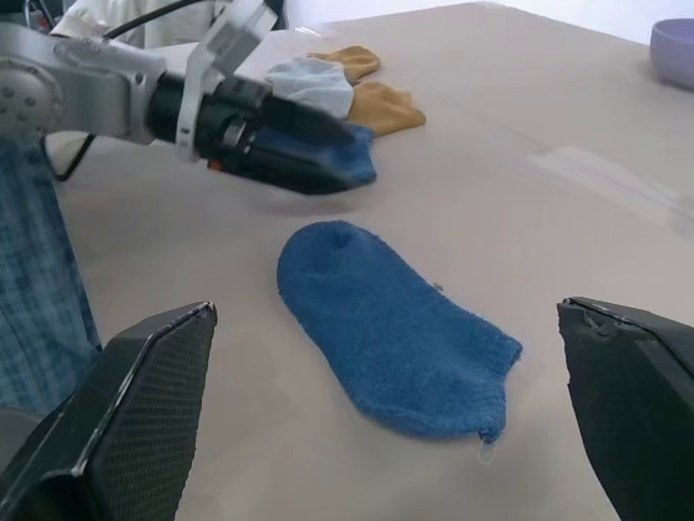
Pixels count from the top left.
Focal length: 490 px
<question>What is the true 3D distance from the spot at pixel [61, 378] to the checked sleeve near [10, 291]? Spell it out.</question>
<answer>Twenty centimetres.</answer>
